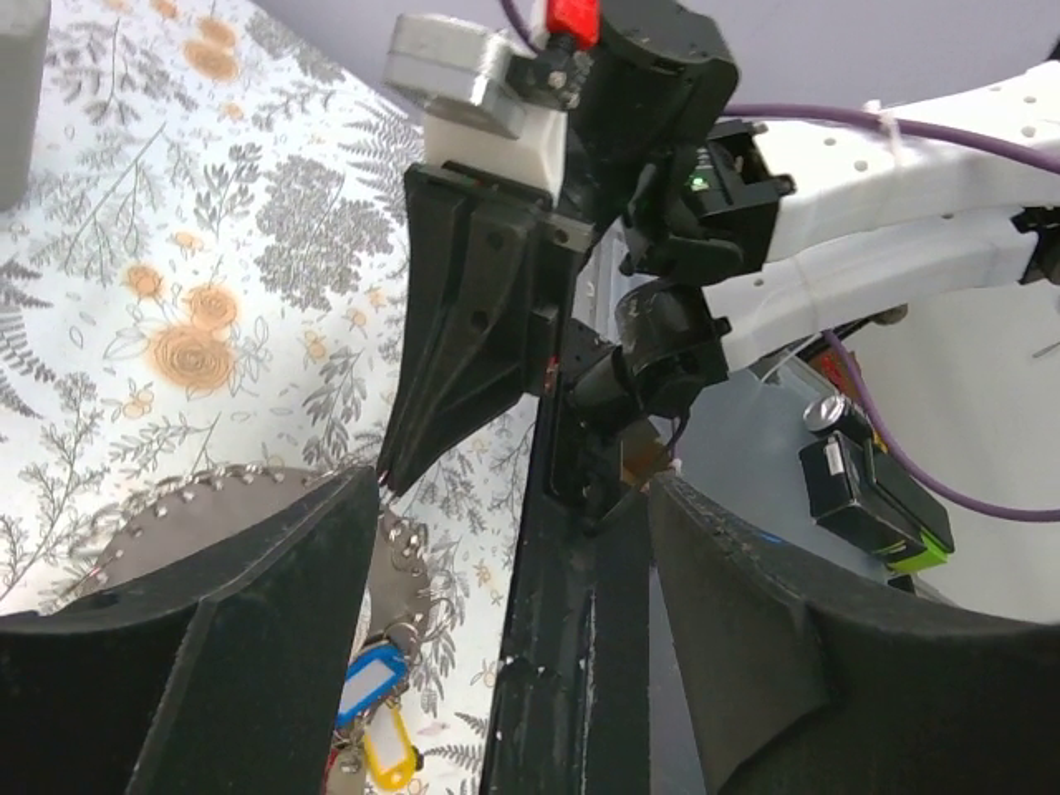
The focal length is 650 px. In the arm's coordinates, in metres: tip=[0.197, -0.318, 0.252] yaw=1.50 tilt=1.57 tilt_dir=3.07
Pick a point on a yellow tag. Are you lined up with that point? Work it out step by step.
Yellow tag: at (388, 746)
Where the gripper would land if it went straight down: (225, 704)
Error right in the image: about 0.084 m
Error up in the image: about -0.007 m
Image right, in the arm's axes = (cos(yaw), sin(yaw)) = (cos(1.50), sin(1.50)) = (0.071, 0.997)
Image up, in the arm's axes = (-sin(yaw), cos(yaw)) = (-0.997, 0.071)
Move = error right * image right + error up * image up = 0.084 * (0.071, 0.997) + (-0.007) * (-0.997, 0.071) = (0.013, 0.083) m
Target = tip + move = (0.197, -0.318) + (0.013, 0.083) = (0.210, -0.235) m
Length of the move = sqrt(0.013^2 + 0.083^2) = 0.084 m
Lined up (within 0.02 m)? 0.084 >= 0.02, so no
